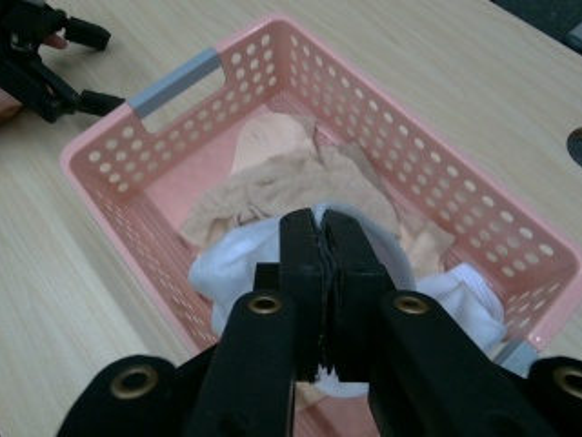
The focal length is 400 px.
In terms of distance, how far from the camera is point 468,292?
228mm

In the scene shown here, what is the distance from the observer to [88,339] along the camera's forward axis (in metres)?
0.304

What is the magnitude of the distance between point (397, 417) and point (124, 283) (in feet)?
0.974

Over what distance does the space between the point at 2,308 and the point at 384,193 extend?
0.326 metres

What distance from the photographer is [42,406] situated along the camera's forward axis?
0.287 metres

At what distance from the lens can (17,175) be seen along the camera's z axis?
1.190ft

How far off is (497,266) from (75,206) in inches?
13.90

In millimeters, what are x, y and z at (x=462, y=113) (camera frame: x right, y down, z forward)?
(161, -98, 373)

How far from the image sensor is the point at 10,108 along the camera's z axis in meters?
0.369

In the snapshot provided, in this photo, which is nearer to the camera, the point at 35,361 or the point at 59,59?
the point at 35,361

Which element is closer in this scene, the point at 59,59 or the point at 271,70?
the point at 271,70

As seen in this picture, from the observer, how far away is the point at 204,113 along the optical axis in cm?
33.6

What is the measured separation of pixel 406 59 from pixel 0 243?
1.371 ft

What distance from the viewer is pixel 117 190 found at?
0.326 meters

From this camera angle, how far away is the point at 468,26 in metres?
0.414

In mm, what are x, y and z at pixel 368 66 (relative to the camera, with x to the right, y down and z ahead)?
(78, -153, 399)

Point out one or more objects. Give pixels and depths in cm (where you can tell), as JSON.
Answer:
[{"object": "white sock", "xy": [228, 264]}, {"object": "pink perforated basket", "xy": [459, 206], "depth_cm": 28.9}]
